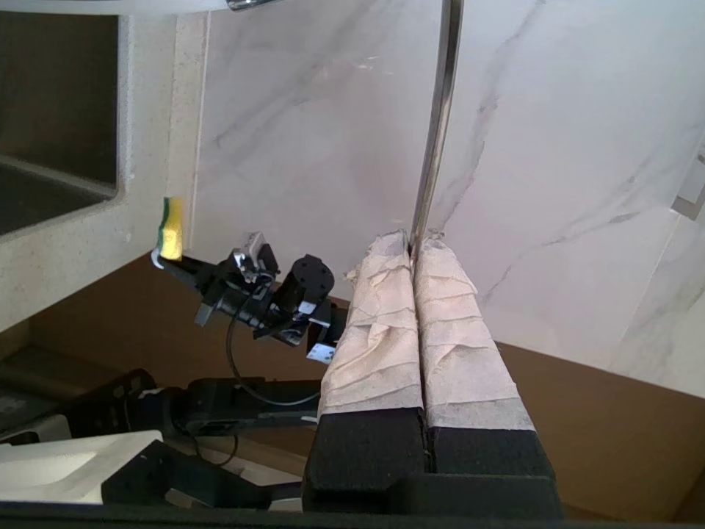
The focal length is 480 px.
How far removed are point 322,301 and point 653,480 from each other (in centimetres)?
143.6

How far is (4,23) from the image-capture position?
0.654 metres

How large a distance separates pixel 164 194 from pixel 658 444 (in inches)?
60.36

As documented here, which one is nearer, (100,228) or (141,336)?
(100,228)

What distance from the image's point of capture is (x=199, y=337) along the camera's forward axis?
1.573 meters

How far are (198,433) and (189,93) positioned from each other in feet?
1.803

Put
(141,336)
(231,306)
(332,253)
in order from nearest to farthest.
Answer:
(231,306) < (332,253) < (141,336)

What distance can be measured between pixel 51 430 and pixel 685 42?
97.8cm

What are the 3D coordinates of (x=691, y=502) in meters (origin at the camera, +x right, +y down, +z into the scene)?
(1.052, 0.738, 1.444)

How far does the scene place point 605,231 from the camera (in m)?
0.710

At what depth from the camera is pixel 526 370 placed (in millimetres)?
1405

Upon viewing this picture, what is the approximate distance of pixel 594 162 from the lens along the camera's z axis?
0.683 m

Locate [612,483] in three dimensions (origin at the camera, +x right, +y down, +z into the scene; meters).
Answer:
(0.825, 0.695, 1.482)

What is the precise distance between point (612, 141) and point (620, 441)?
1.131 m

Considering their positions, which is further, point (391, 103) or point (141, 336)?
point (141, 336)

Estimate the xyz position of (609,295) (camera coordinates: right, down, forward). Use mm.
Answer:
(403, 49, 739)

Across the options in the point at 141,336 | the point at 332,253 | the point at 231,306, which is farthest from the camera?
the point at 141,336

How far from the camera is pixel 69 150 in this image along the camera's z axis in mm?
698

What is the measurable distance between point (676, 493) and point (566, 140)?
1.375m

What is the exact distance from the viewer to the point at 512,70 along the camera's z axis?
0.668m

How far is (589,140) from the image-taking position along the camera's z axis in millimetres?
676

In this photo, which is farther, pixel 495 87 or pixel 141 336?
pixel 141 336

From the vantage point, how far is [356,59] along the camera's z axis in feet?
2.314
